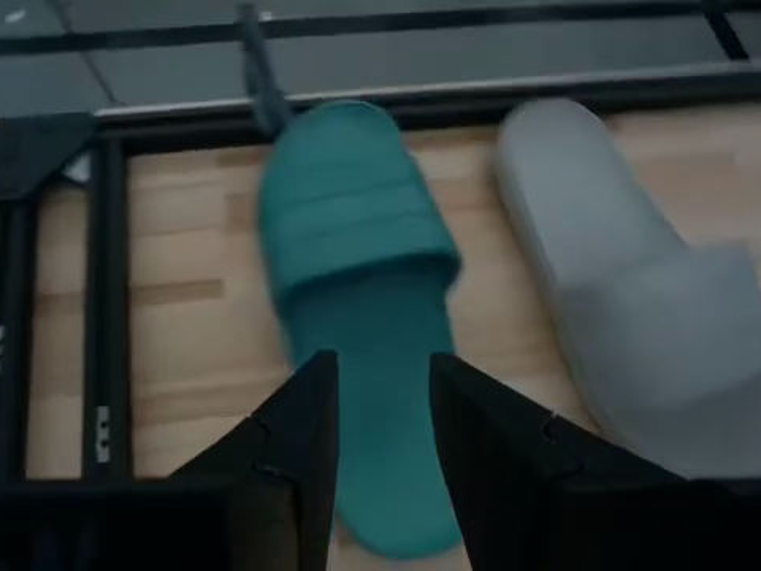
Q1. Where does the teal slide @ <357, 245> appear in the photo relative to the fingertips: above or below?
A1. above

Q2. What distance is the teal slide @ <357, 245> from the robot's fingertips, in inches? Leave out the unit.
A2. 6.0

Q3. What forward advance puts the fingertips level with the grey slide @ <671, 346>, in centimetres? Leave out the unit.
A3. 13.7

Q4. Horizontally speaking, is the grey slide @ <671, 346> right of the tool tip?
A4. yes

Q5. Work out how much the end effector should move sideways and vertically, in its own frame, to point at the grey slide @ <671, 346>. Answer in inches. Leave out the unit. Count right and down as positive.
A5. (6.2, 2.3)

